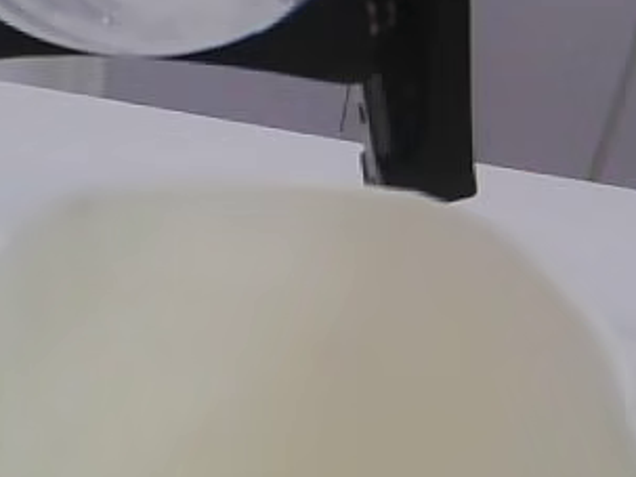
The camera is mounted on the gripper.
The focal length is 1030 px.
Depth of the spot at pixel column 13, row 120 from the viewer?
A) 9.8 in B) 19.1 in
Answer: B
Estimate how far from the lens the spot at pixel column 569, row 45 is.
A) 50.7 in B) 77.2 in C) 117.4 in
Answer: A
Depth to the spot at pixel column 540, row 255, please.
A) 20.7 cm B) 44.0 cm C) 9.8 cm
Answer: B
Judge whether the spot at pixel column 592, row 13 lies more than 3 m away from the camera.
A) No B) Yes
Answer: A
